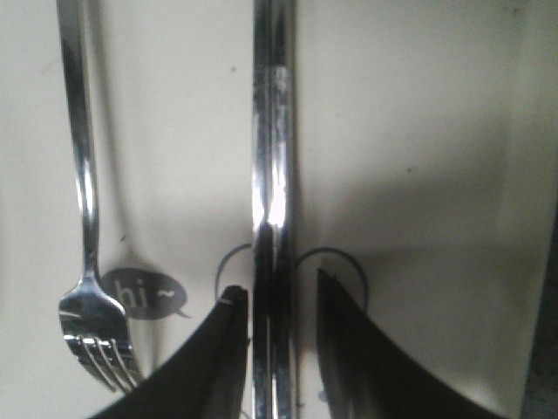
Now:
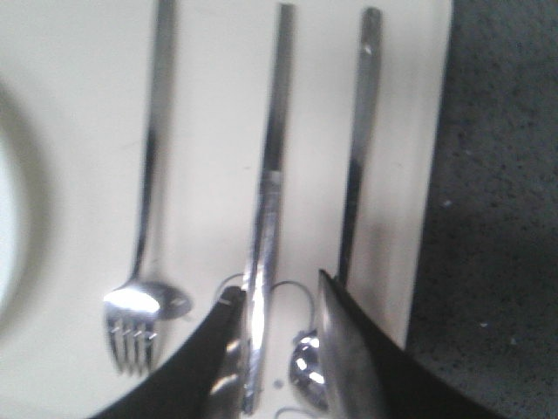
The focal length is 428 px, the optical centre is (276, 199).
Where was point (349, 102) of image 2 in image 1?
out of view
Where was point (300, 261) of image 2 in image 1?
[338, 215]
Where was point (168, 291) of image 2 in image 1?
[149, 279]
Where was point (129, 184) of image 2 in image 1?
[60, 129]
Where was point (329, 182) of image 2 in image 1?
[372, 74]
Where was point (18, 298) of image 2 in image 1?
out of view
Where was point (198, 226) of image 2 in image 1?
[171, 180]
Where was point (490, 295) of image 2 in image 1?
out of view
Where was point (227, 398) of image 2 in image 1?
on the gripper
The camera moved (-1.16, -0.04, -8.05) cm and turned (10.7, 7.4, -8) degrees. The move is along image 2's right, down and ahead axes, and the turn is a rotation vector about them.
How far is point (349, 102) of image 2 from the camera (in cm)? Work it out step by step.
Same point in image 1: out of view, so can't triangulate
Depth ≈ 19.8 cm
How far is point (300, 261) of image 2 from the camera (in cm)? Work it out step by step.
Same point in image 1: (338, 215)
Lens distortion: small
Without the rotation = (338, 215) rotated by (-10.7, -7.4, 8) degrees = (275, 301)
Disparity in y = 301 − 261 = 40 px
Pixels from centre = 301 − 199 = 102 px
Depth = (focal length × move down − pixels from centre × move ahead) / disparity = (428 × (-0.04) − 102 × (-8.05)) / 40 = (-17.12 − (-821.1)) / 40 = 803.98 / 40 = 20.1 cm
